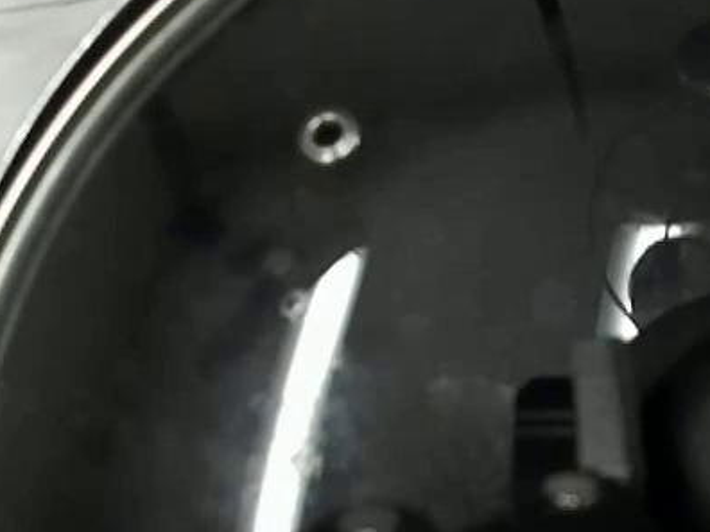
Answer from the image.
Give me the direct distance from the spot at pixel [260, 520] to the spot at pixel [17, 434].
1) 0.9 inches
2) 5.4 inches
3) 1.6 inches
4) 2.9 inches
3
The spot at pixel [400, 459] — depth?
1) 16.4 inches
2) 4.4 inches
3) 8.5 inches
3
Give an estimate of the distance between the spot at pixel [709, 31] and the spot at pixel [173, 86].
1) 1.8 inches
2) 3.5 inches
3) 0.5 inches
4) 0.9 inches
2
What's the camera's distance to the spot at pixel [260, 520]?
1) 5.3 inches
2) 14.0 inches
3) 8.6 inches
3
